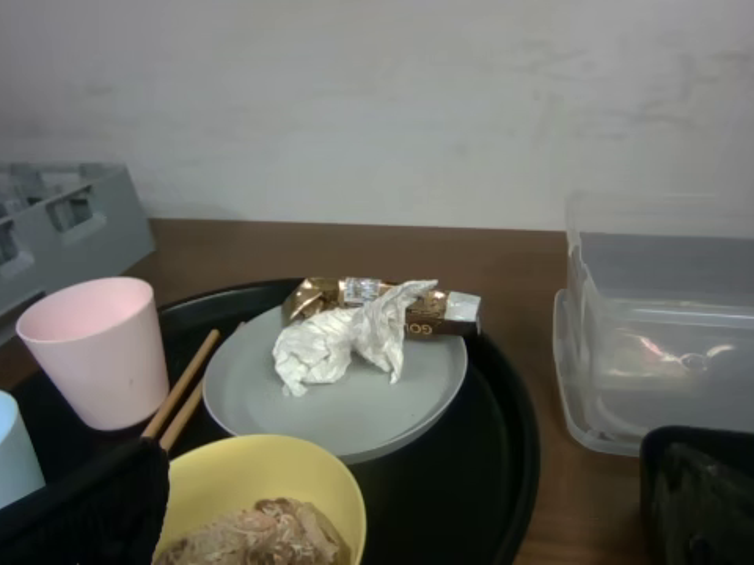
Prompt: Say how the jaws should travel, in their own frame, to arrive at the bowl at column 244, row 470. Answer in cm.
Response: 8.8 to the left, 13.1 down, 13.1 forward

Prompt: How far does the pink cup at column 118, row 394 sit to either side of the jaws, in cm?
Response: 18.6 to the left

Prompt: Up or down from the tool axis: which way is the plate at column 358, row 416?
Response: down

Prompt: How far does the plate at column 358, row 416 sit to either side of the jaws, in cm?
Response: 3.5 to the left

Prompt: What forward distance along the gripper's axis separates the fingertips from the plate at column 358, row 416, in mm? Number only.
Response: 201

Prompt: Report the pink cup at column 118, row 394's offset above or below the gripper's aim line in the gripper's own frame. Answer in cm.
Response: 12.9 down

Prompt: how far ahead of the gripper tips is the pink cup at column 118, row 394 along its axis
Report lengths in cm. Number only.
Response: 19.1

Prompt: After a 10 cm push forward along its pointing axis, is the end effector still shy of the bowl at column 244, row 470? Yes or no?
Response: yes

